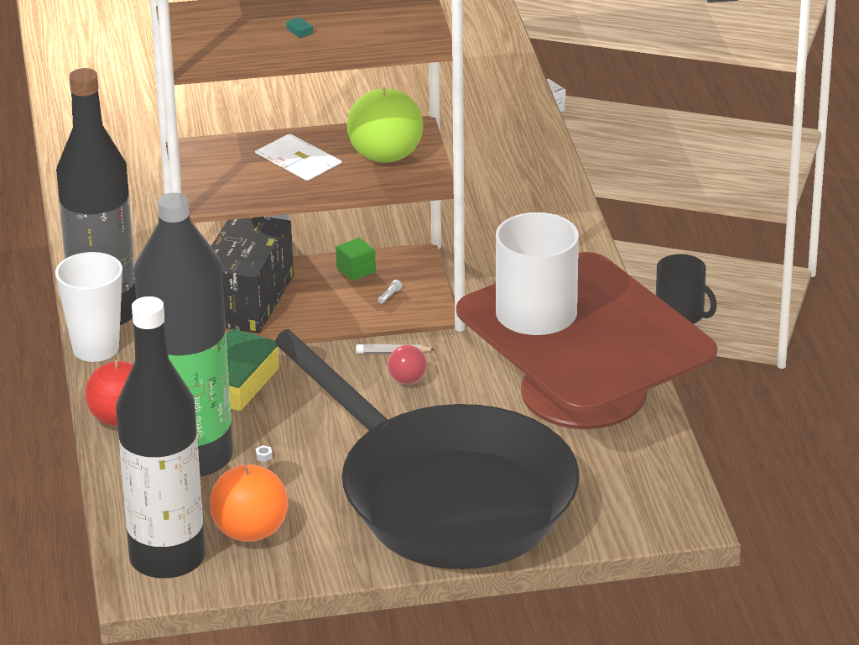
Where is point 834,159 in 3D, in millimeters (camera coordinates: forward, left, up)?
(5132, -687, 277)

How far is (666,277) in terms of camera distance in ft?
15.323

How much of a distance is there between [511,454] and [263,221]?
43.9cm

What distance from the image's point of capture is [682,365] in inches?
123.23

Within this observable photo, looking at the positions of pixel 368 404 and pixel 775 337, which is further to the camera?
pixel 775 337

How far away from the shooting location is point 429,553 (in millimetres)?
2974

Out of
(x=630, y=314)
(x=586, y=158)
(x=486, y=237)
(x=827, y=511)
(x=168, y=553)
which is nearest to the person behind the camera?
(x=168, y=553)

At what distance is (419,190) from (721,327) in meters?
1.535

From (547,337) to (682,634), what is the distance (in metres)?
1.056

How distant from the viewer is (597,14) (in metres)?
4.470

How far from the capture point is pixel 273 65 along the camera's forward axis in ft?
10.286

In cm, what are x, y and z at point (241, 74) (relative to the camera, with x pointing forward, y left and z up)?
(312.0, 19.4, 25.6)

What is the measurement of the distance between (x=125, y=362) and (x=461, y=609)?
110.4cm

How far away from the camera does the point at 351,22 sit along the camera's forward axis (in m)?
3.208

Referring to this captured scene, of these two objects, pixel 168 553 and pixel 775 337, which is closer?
pixel 168 553

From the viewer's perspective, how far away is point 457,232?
3.264m

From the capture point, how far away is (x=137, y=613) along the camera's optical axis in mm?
2948
